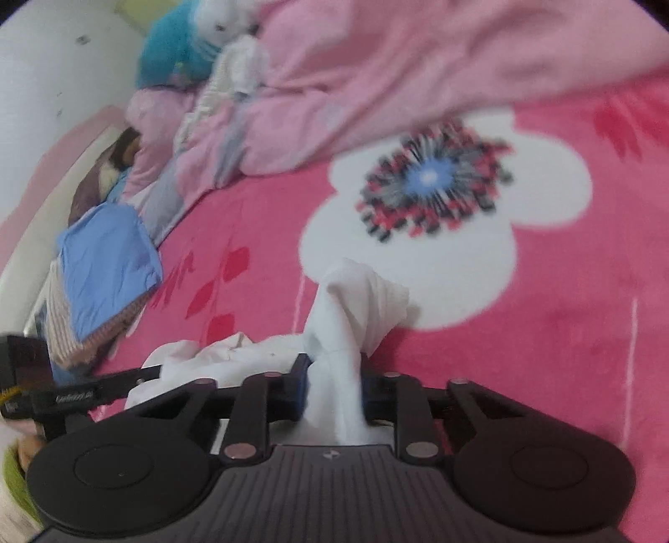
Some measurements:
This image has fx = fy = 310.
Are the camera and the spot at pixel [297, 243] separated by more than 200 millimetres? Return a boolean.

true

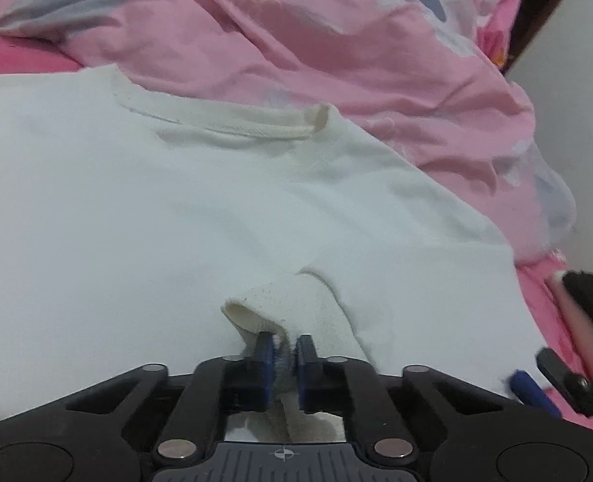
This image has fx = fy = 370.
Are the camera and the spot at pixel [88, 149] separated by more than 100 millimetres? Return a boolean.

true

